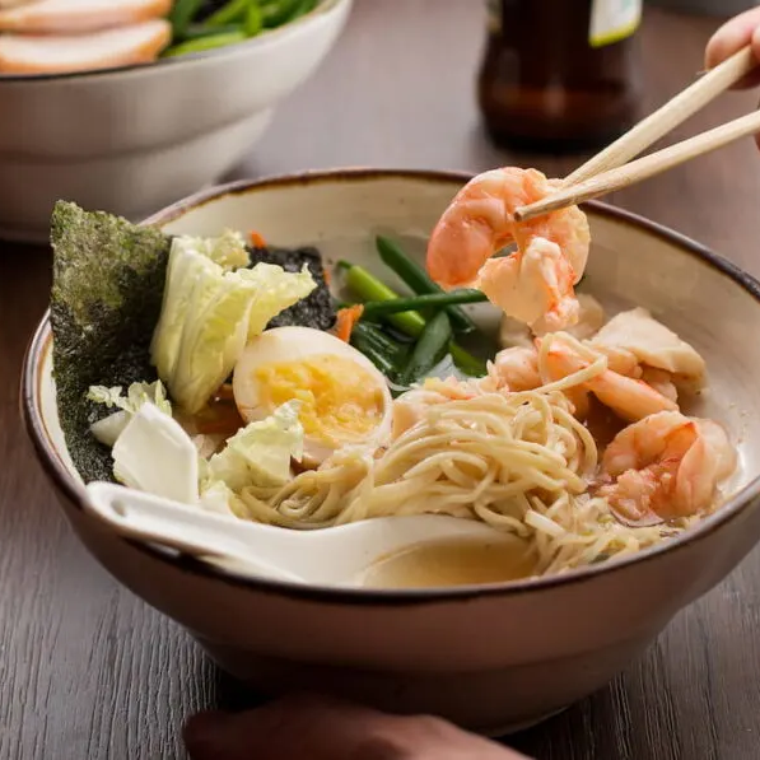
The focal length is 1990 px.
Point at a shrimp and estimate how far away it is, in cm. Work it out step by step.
Pixel: (500, 229)
Edges: (451, 204), (577, 306)
Span in pixels = √((577 − 451)² + (306 − 204)²) = 162 px
True span ≈ 4.8 cm
Depth = focal length × true span / span in pixels = 1990 × 4.8 / 162 = 59.0 cm
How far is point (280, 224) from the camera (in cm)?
67.8
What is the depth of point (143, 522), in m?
0.49
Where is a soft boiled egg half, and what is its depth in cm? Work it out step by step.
Pixel: (317, 388)
Edges: (241, 354), (391, 427)
Span in pixels = √((391 − 241)² + (427 − 354)²) = 167 px
True span ≈ 5.2 cm
Depth = focal length × true span / span in pixels = 1990 × 5.2 / 167 = 62.0 cm
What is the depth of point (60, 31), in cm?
79.0
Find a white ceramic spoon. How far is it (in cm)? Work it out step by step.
Pixel: (279, 541)
Edges: (91, 509), (521, 541)
Span in pixels = √((521 − 91)² + (541 − 509)²) = 431 px
True span ≈ 11.2 cm
Depth = focal length × true span / span in pixels = 1990 × 11.2 / 431 = 51.7 cm
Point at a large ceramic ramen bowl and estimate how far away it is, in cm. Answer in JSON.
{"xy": [511, 619], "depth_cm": 48.7}
